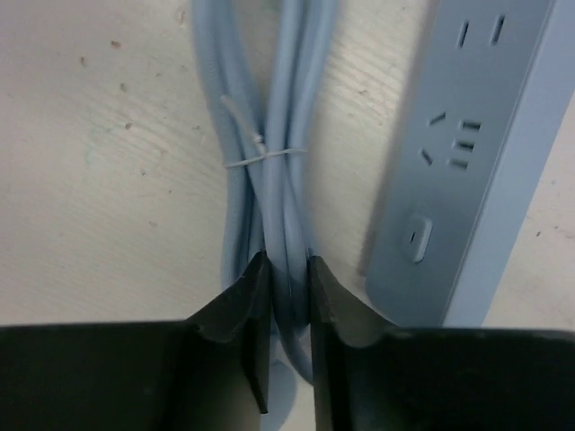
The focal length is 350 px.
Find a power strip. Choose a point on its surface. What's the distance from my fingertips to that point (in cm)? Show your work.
Where the fingertips would meet: at (291, 263), depth: about 14.9 cm
Power strip: at (494, 93), depth: about 10.6 cm
Ahead = object depth - fingertip depth = 10.6 - 14.9 = -4.3 cm
Right of the fingertips: about 6.2 cm
Down from the fingertips: about -5.6 cm
Total distance = sqrt(ahead^2 + right^2 + down^2) = sqrt((-4.3)^2 + 6.2^2 + (-5.6)^2) = 9.4 cm
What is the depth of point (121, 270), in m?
0.170
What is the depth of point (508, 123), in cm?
10.1
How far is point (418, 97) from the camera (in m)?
0.136
